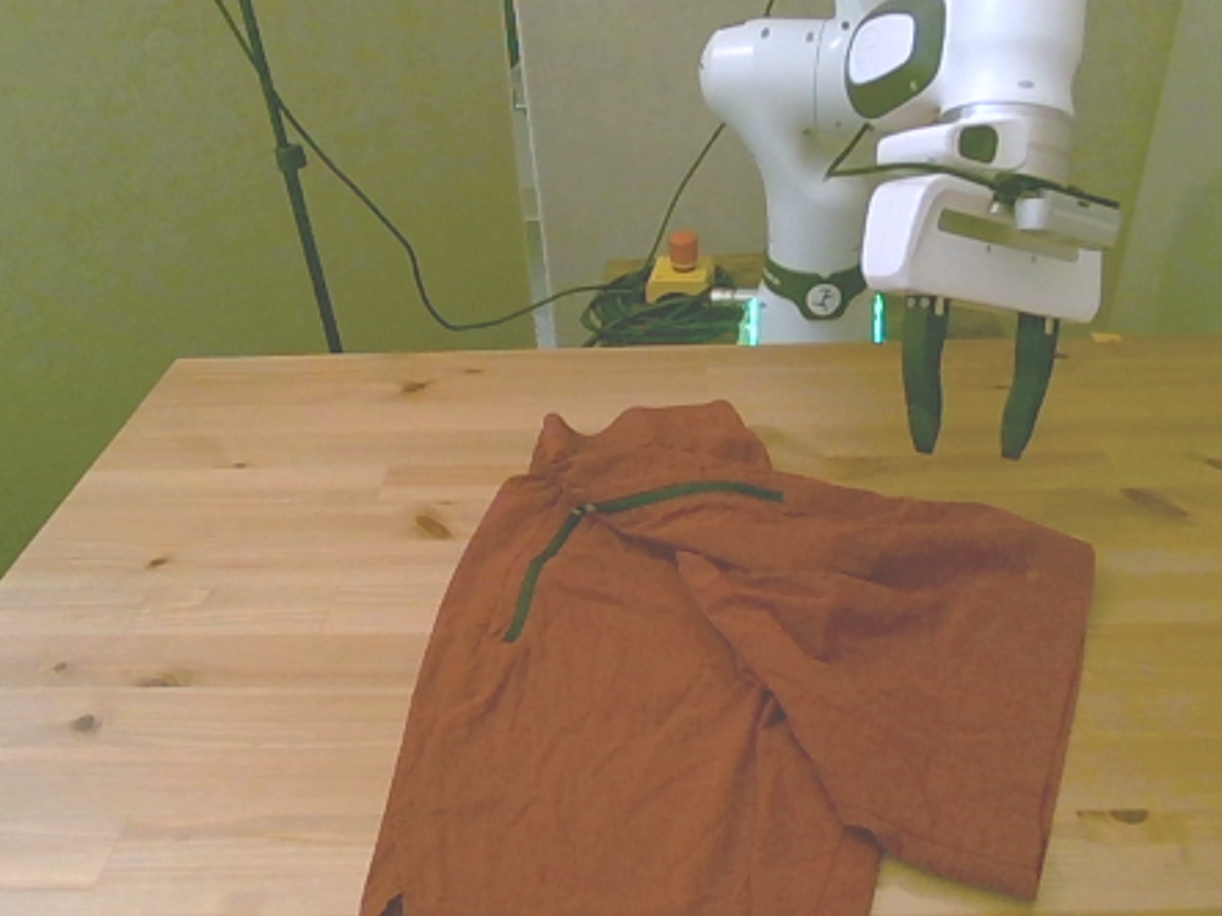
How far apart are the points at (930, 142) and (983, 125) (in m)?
0.043
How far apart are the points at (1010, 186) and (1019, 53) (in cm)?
8.1
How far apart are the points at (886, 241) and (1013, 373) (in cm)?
15.7
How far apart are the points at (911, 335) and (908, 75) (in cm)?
17.8
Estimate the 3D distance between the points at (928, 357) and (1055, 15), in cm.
22.5
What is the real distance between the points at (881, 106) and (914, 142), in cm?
10.3
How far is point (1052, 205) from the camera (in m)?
0.720
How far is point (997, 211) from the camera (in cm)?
69.5
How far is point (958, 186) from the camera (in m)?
0.664
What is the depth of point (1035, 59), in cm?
67.3
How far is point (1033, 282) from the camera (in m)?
0.717
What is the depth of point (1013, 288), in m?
0.708
